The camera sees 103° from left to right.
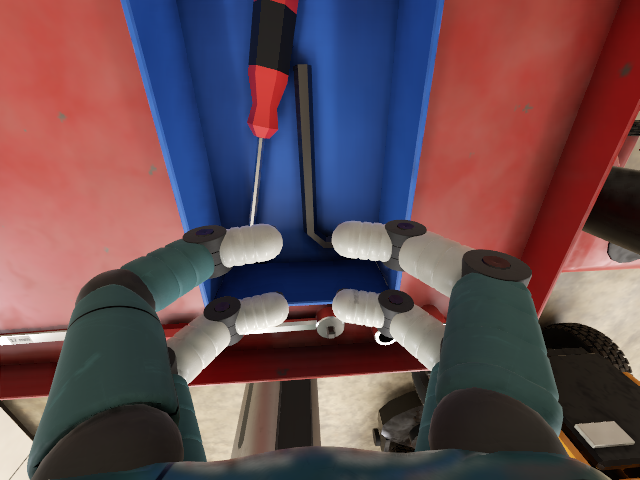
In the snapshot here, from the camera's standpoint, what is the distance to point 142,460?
36 mm

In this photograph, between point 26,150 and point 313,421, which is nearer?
point 26,150

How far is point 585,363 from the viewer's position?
101.5cm

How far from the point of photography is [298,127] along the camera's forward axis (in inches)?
8.02

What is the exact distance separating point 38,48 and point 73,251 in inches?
6.65

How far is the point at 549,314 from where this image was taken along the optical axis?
4.702 feet

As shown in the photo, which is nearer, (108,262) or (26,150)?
(26,150)

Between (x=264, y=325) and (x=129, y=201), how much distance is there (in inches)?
7.98

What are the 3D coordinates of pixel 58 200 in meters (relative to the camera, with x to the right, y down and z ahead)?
(-0.234, -0.035, 0.230)

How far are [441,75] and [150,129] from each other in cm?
24.0

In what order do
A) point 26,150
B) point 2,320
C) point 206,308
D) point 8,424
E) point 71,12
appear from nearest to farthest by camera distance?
point 206,308
point 71,12
point 26,150
point 2,320
point 8,424

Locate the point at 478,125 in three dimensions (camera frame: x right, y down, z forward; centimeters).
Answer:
(13.9, -10.0, 22.5)

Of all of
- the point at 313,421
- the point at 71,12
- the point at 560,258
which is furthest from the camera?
the point at 313,421

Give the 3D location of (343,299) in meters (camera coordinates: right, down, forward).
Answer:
(0.011, 0.028, 0.122)

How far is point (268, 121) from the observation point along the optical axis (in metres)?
0.189

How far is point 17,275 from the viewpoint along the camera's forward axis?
260 mm

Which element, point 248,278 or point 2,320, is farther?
point 2,320

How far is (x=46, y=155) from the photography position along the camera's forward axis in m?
0.213

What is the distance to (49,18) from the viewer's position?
17.6cm

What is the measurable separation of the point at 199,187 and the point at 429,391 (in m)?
0.194

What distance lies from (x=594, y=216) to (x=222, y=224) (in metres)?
0.444

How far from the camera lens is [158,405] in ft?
0.151

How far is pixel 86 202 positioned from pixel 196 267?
8.88 inches
